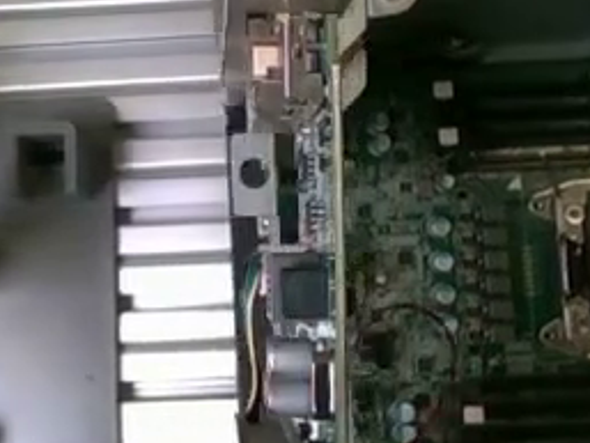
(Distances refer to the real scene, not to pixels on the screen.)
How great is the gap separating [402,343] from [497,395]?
0.044 m

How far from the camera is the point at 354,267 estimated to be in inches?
15.68

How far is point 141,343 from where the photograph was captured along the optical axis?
1.350ft

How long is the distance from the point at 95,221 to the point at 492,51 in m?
0.191

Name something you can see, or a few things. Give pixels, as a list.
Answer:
- gpu (290,111)

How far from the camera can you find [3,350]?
0.401 m

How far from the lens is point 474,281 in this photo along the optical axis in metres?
0.400

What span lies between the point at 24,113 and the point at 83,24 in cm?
5.2

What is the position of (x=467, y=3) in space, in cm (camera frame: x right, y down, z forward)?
(5.8, -7.5, 31.3)

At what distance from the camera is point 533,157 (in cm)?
40.5

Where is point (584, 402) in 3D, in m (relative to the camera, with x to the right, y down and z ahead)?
(0.120, 0.076, 0.394)

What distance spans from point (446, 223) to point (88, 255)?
0.524ft

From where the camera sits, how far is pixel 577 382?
0.395 meters

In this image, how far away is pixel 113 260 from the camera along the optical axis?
408mm

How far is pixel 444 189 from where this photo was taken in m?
0.402
